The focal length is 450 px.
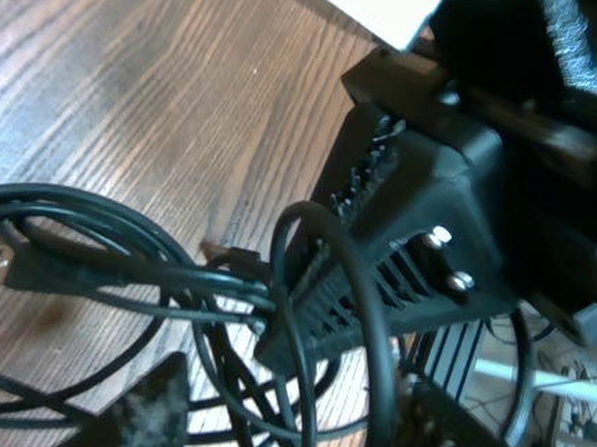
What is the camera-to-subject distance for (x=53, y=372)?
21.8cm

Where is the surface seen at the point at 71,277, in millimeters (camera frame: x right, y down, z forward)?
(-68, 16, 135)

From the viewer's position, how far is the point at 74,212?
0.557 feet

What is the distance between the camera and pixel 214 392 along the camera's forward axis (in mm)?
264

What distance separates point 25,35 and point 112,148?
0.066 meters

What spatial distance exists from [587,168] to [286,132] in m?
0.227

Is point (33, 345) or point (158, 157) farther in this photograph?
point (158, 157)

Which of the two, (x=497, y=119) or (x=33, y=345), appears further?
(x=33, y=345)

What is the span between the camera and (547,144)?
93 millimetres

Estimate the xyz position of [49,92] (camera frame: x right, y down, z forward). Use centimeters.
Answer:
(-12.3, -6.5, 22.0)

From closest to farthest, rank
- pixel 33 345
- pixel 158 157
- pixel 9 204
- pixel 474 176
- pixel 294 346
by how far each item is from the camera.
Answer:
pixel 474 176
pixel 294 346
pixel 9 204
pixel 33 345
pixel 158 157

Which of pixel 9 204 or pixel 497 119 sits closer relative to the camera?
pixel 497 119

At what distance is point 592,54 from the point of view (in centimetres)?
10.7

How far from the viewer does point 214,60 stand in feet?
0.888

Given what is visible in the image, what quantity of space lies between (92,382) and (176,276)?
0.464ft

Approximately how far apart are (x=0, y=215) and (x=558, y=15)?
18.0 centimetres

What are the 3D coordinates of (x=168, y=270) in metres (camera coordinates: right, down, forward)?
(-0.036, 0.013, 0.123)

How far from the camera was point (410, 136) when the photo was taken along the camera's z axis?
0.112 metres

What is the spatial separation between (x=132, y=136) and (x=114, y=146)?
11 millimetres

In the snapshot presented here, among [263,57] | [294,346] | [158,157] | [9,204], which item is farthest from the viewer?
[263,57]

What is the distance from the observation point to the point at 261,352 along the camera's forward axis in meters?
0.138

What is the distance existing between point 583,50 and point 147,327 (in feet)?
0.736

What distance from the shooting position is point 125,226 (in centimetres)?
17.5
